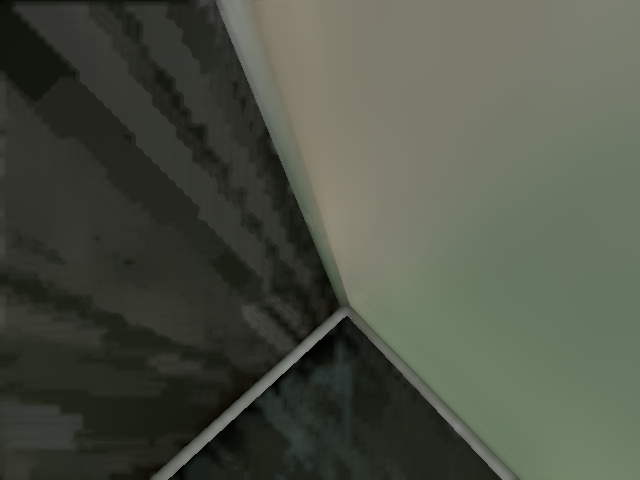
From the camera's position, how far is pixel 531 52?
0.088 meters

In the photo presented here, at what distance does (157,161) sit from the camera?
0.224 metres

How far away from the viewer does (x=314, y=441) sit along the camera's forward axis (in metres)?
0.535

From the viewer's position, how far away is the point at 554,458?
27.8cm

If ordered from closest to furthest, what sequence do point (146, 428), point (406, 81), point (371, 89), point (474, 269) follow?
point (406, 81), point (371, 89), point (474, 269), point (146, 428)

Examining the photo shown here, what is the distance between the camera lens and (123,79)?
18.3 centimetres

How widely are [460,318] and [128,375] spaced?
39.7cm

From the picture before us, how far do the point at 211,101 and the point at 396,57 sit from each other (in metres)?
0.162

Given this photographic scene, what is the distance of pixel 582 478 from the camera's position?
256 millimetres

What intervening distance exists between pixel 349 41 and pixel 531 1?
0.285 feet

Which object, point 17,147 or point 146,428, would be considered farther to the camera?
point 146,428

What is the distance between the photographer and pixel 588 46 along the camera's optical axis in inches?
3.05

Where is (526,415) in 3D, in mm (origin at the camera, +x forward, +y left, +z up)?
(266, -204, -174)

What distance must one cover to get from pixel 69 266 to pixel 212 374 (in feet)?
1.051

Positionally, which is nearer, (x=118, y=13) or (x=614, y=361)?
(x=614, y=361)

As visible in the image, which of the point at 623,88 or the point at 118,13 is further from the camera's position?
the point at 118,13

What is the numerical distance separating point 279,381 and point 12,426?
0.423 meters

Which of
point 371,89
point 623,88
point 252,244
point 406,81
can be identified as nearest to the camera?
point 623,88

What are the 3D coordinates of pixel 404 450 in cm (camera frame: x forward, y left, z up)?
(49.8, -15.7, -39.0)

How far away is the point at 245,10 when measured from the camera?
0.644 ft

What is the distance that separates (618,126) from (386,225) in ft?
0.544

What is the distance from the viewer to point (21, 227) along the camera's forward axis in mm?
193

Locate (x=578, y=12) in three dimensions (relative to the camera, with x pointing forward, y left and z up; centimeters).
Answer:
(7.5, -7.2, 6.3)
